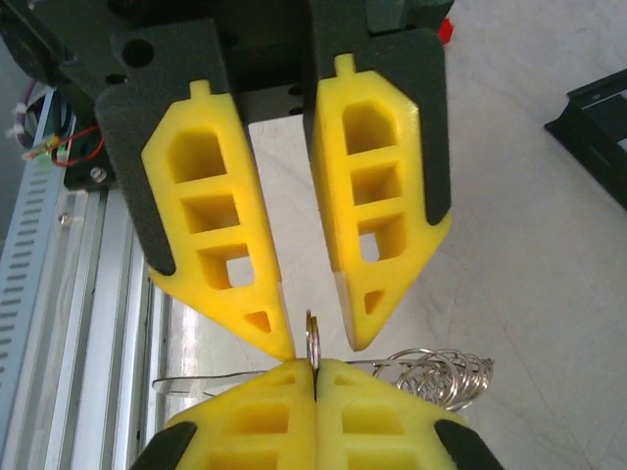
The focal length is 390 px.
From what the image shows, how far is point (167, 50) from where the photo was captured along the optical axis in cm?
7.3

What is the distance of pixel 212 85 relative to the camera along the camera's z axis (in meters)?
0.07

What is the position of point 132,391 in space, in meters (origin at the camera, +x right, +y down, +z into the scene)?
(-0.131, 0.115, 0.284)

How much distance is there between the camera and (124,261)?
13.01 inches

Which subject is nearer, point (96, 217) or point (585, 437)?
point (585, 437)

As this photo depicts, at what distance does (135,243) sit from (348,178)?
1.001 ft

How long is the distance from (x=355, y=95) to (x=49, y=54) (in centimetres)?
31.4

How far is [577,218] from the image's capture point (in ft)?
1.06

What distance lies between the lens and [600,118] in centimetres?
31.7

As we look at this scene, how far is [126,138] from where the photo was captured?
0.07 m

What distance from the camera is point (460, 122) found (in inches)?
14.76

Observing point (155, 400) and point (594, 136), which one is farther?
point (594, 136)

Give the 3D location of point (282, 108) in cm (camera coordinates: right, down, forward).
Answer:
(-0.8, -4.1, 12.3)

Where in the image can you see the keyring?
[313,338]

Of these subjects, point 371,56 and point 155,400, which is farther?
point 155,400

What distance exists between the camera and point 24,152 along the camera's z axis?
15.35 inches

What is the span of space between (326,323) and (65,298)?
0.22 metres

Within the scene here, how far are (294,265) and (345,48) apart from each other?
252 millimetres
